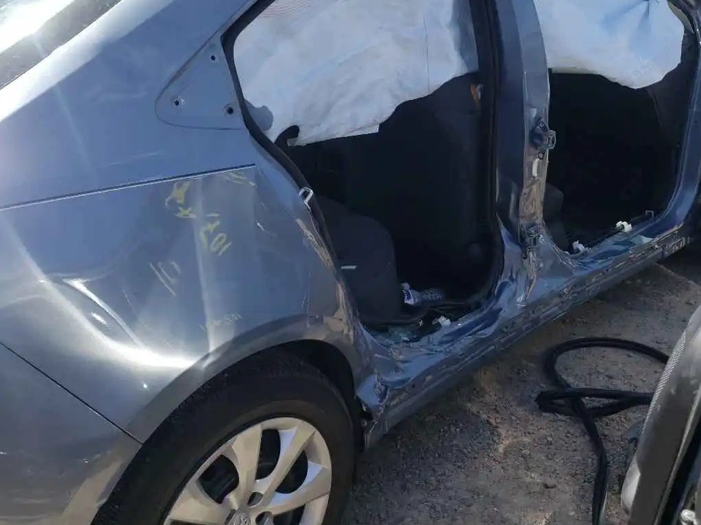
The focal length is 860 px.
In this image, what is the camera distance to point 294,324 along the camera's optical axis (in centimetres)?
185

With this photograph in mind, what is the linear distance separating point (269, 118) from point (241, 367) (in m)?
0.62

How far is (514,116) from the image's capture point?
2577mm

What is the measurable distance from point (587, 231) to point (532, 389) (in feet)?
2.50

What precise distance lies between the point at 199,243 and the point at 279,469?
1.89 feet

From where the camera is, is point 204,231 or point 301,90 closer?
point 204,231

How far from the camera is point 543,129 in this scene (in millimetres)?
2611

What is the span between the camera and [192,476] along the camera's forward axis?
174 centimetres

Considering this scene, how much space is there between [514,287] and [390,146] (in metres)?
0.64

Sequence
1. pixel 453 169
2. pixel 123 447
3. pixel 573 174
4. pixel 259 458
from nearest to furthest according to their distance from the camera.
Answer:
pixel 123 447, pixel 259 458, pixel 453 169, pixel 573 174

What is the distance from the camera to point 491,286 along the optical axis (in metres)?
2.67

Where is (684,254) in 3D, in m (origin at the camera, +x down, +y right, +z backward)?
(-0.04, 1.62, -4.14)

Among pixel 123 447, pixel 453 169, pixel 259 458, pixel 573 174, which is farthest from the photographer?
pixel 573 174

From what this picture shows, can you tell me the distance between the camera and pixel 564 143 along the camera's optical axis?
371 cm

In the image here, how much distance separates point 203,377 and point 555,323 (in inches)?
84.9

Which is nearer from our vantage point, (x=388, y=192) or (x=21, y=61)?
(x=21, y=61)

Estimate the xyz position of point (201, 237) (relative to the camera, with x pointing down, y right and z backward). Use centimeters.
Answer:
(-5, -29, -169)

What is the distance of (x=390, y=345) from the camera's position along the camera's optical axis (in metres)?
2.38

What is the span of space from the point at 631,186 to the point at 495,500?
1665 millimetres

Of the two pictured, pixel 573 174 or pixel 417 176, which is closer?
pixel 417 176

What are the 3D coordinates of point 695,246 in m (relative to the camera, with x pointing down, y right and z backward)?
(-0.07, 1.61, -3.96)

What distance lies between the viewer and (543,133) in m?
2.61

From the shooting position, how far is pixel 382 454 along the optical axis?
273 centimetres
